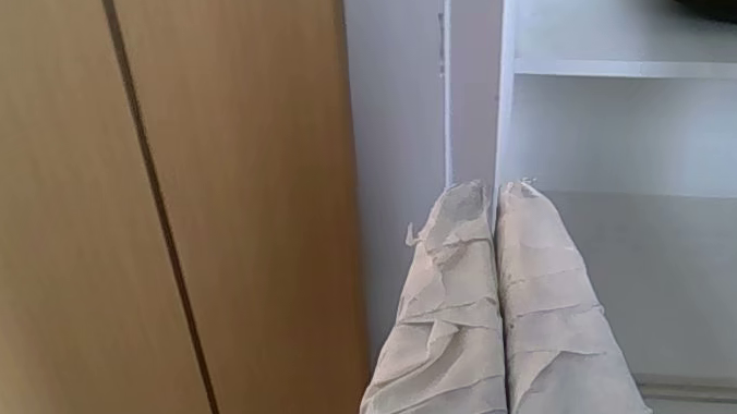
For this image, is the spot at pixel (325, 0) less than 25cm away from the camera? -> no
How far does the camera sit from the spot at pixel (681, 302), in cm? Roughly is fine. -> That's 110cm.
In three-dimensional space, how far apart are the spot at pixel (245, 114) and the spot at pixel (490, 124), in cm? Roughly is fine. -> Just about 26cm.
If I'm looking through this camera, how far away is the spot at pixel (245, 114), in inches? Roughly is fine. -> Approximately 22in.
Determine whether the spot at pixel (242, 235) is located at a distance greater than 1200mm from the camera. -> no
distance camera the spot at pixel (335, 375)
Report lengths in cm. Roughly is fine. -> I'd estimate 71cm.
